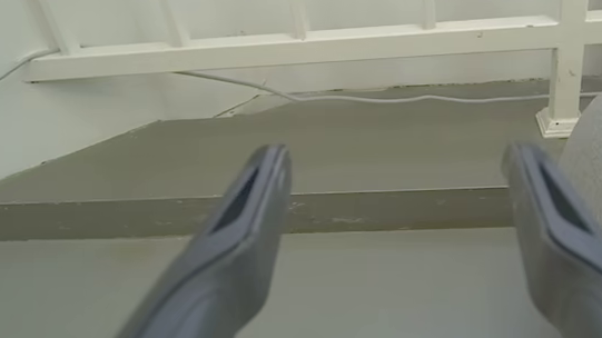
1. Guess how far the point at column 79, row 19 is from the lens. Tell me briefly.
Roughly 922 millimeters.
2. the point at column 441, row 127 or the point at column 230, row 18 nearer to camera
Reply in plain English.
The point at column 441, row 127, by the look of it.
3. Need depth of the point at column 346, row 299 from the camera. Tell me briefly.
712 millimeters or so.
4. how far past the point at column 237, row 230 is the point at column 35, row 47, depth-wise
Tell me briefly.
Something like 825 millimeters.
5. In this picture, how far from the camera is the point at column 353, row 112? Tell me briefly.
Roughly 960 millimeters from the viewpoint.
6. Estimate the true distance between the point at column 346, row 299 and the point at column 353, row 112. Tell me briefly.
Around 365 millimeters.
